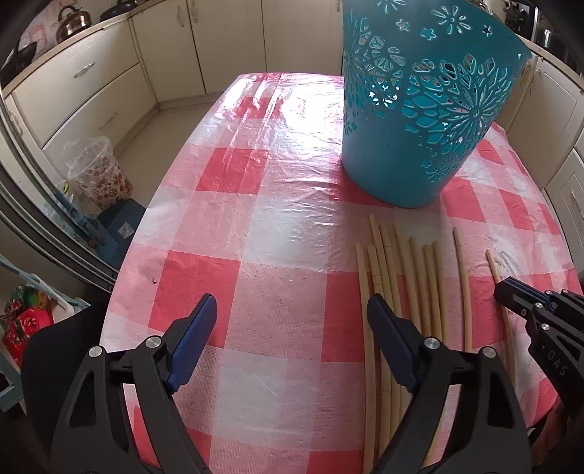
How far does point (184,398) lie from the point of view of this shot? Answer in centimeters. Around 9.5 centimeters
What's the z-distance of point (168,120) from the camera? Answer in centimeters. Around 104.3 centimeters
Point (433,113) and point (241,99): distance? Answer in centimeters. Around 24.3 centimeters
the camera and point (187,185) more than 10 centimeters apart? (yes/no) Yes
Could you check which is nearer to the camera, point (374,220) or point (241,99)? Point (374,220)
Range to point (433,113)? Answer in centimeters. Around 8.8 centimeters
